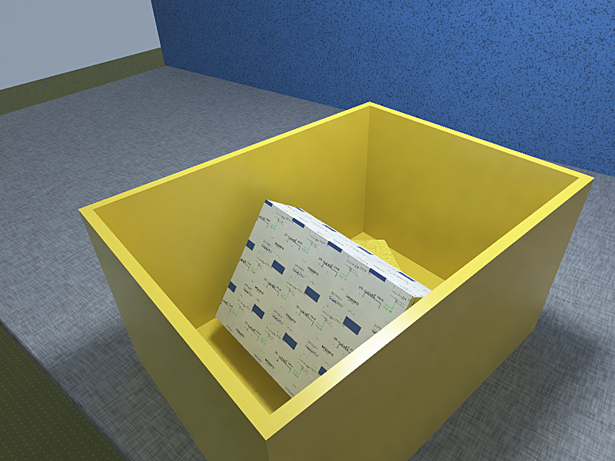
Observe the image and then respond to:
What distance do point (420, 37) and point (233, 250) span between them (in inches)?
27.43

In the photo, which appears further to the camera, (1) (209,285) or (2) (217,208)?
(1) (209,285)

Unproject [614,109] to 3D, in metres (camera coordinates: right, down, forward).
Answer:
(0.562, -0.222, 0.810)

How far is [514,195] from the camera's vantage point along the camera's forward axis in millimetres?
498

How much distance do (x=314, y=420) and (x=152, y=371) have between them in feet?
0.96

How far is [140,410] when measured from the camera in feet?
1.60

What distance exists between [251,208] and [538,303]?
1.173ft

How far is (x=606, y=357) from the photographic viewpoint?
20.71 inches

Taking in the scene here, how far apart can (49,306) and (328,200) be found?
423 millimetres

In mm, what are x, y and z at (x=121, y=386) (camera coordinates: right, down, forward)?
(-217, 181, 515)

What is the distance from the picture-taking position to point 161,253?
1.611 ft

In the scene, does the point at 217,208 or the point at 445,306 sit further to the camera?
the point at 217,208

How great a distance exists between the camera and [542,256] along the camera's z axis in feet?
1.42

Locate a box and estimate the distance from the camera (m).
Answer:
(309,296), 0.455 m

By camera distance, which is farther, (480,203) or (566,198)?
(480,203)

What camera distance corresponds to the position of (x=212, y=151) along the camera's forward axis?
1.01 metres

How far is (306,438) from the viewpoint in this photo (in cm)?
26.1

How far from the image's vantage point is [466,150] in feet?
1.71
